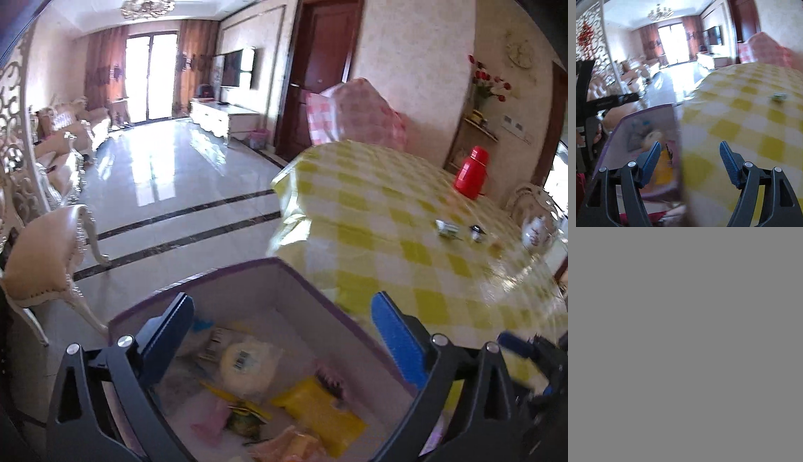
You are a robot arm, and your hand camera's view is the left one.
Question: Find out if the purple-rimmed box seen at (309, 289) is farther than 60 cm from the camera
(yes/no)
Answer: No.

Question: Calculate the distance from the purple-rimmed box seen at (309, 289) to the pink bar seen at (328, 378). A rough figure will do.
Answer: 13 cm.

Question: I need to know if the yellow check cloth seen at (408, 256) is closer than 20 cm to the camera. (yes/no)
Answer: No.

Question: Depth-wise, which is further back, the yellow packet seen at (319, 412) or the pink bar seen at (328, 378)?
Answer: The pink bar.

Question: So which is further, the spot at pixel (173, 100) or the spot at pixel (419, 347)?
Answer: The spot at pixel (173, 100).

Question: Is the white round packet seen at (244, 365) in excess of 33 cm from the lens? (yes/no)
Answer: No.

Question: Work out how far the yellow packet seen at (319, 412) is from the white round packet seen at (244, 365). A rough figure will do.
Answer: 11 cm.

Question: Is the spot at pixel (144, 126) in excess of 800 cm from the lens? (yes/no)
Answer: No.

